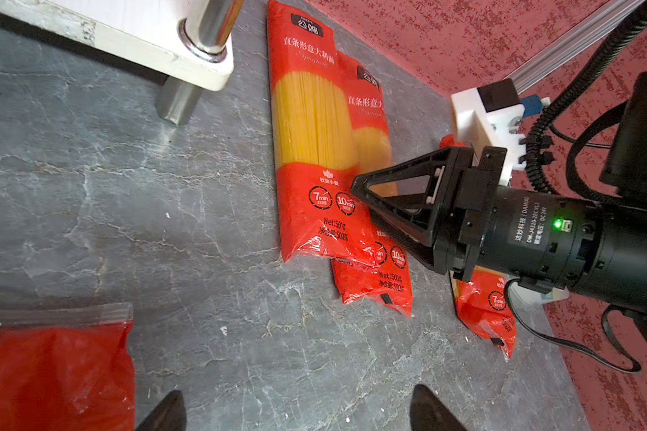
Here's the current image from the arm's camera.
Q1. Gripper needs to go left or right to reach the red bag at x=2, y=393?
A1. Left, no doubt.

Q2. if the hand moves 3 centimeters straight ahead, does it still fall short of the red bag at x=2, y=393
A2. No

